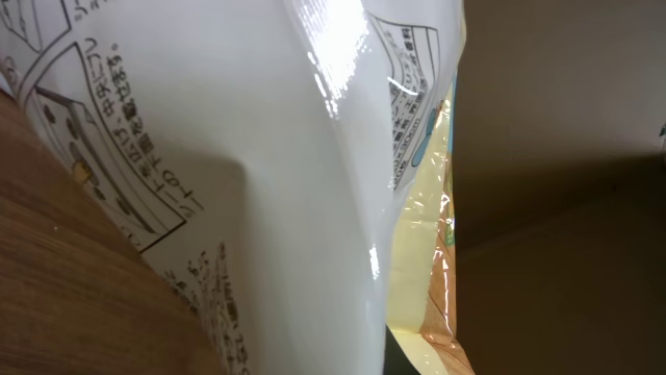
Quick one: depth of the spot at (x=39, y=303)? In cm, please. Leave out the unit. 22.9
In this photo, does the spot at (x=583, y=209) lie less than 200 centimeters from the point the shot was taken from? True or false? True.
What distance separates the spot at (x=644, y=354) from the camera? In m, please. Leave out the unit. 0.658
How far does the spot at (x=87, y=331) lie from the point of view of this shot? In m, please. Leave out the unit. 0.249
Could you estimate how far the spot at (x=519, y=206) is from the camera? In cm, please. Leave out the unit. 82.1
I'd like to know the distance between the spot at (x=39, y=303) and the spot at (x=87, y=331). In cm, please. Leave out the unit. 3.9
